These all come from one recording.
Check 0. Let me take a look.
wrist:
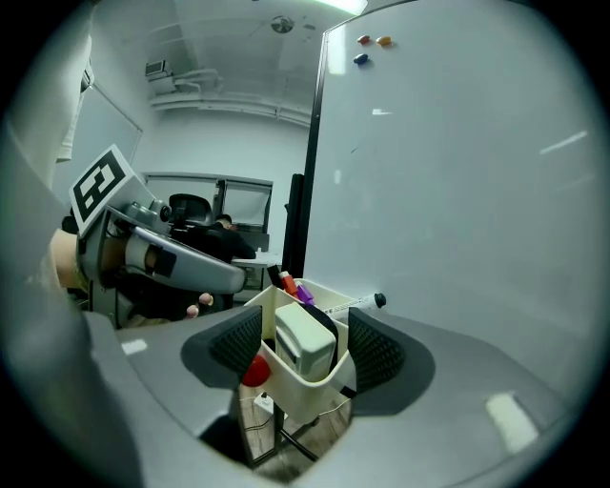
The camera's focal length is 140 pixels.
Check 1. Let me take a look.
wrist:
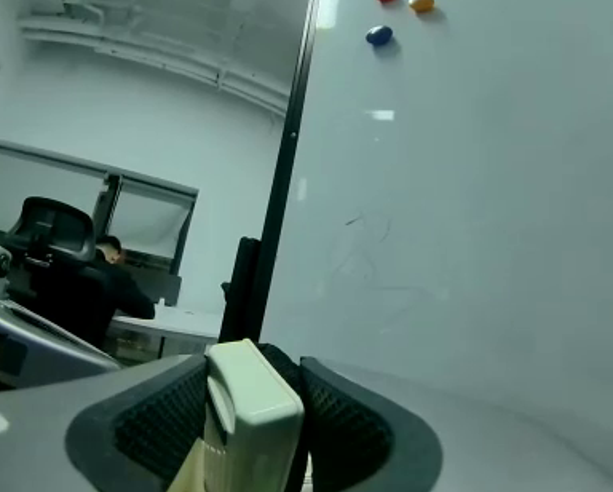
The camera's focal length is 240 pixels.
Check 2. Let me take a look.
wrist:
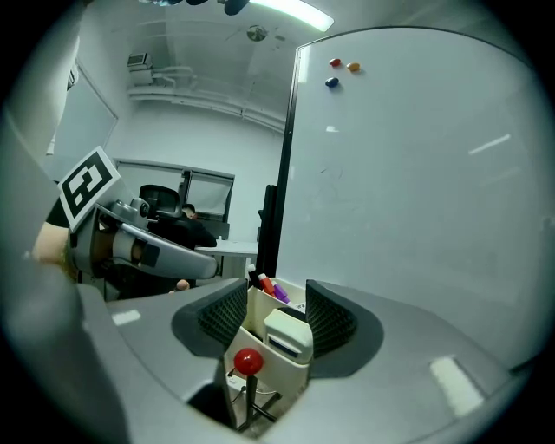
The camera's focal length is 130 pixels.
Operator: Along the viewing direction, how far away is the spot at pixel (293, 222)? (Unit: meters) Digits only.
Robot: 0.215
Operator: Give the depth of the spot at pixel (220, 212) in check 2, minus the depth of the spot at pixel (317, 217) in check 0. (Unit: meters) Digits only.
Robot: 2.002
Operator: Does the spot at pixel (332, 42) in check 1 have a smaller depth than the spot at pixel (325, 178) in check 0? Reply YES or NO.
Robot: NO.
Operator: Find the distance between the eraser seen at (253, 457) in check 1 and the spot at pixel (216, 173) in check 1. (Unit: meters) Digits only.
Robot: 2.222
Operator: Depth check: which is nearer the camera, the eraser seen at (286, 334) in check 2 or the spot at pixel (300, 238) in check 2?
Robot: eraser seen at (286, 334) in check 2
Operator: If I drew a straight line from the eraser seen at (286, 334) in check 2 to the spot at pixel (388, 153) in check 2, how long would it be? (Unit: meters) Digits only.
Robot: 0.242
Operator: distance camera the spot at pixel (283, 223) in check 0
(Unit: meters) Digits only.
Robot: 2.114
